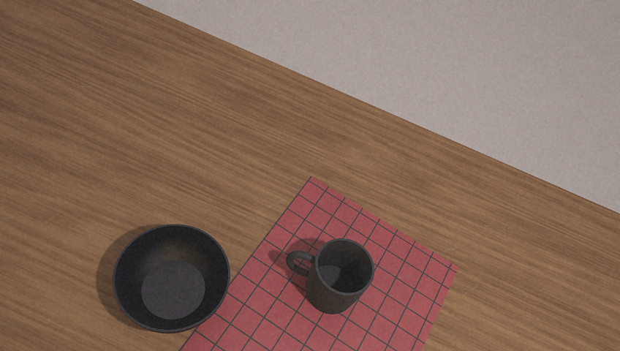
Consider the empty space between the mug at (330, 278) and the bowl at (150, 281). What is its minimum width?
8 cm.
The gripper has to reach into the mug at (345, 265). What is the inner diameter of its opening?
7 cm.
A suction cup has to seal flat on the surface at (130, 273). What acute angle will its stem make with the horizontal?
36 degrees.
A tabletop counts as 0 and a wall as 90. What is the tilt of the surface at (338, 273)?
0 degrees.
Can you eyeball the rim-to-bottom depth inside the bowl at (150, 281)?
5 cm.
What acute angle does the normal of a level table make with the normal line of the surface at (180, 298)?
0 degrees.
